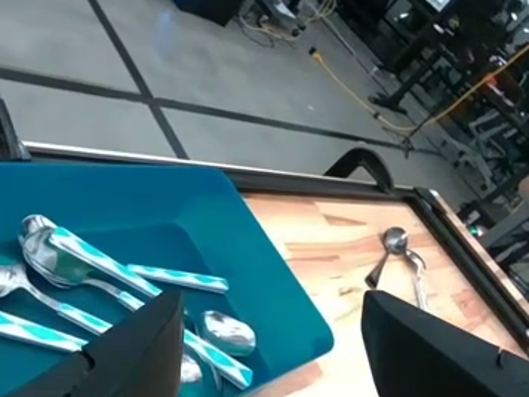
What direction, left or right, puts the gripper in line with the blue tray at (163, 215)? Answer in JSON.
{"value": "left"}
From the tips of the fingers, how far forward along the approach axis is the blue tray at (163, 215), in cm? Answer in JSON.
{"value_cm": 30.7}
